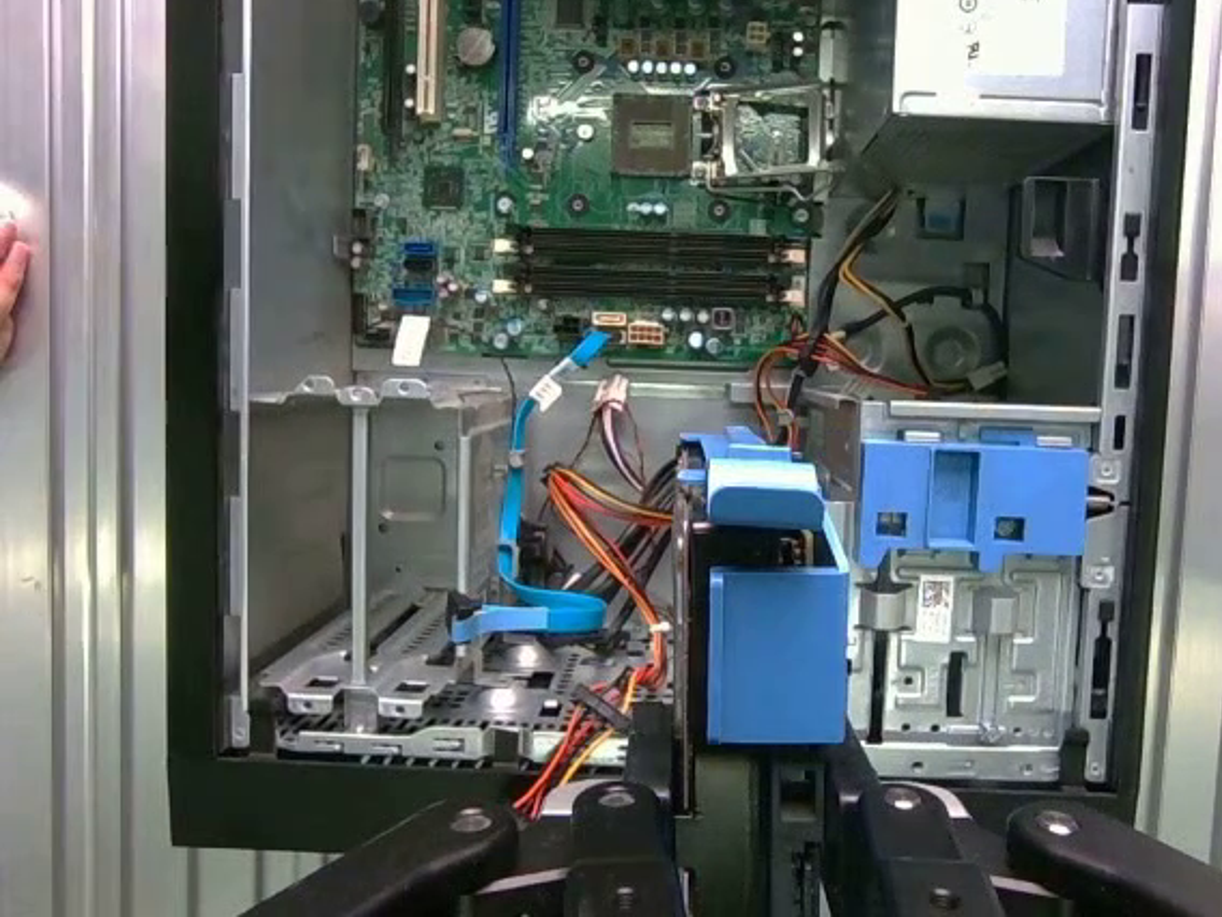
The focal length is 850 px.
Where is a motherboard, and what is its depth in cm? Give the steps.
Position in the image: (594, 108)
Edge pixels: (358, 112), (829, 135)
Apparent span = √((829 - 358)² + (135 - 112)²) = 472 px
Actual span ≈ 24.5 cm
Distance from the camera = focal length × actual span / apparent span = 850 × 24.5 / 472 = 44.1 cm
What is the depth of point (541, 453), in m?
0.46
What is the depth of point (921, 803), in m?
0.11
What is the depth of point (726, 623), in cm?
11.6
